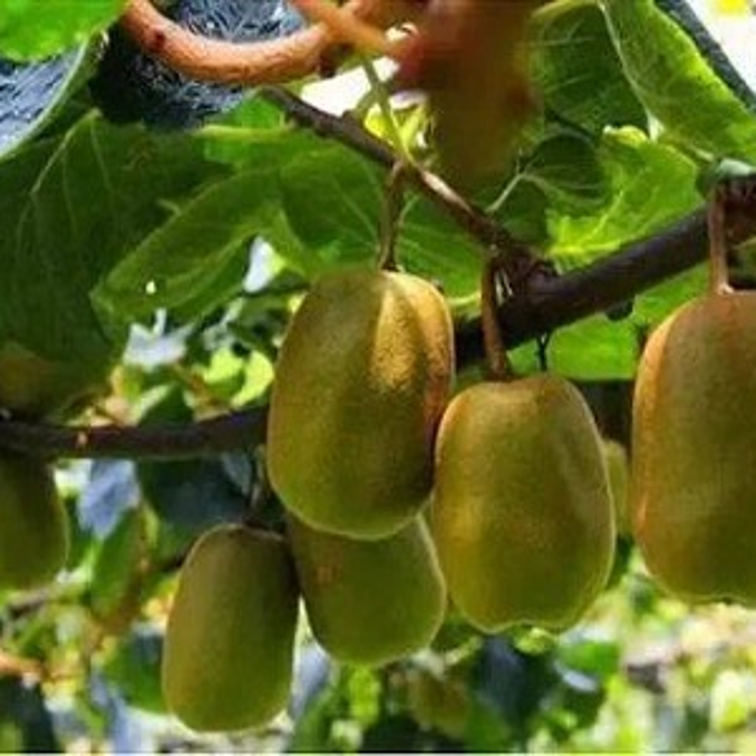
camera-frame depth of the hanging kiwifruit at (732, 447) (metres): 0.705
